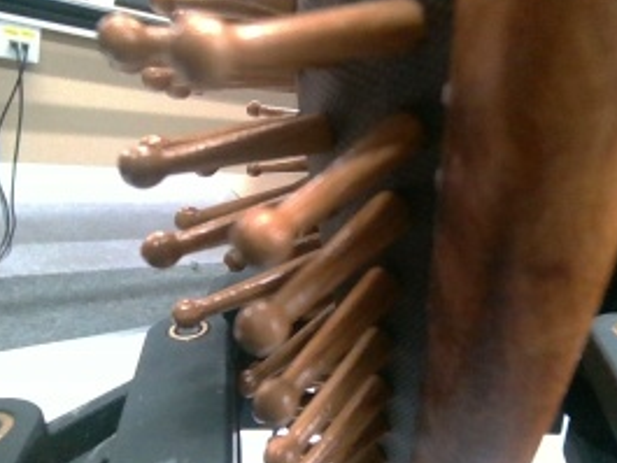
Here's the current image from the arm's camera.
Input: Locate a brush with one point.
Output: <520, 219>
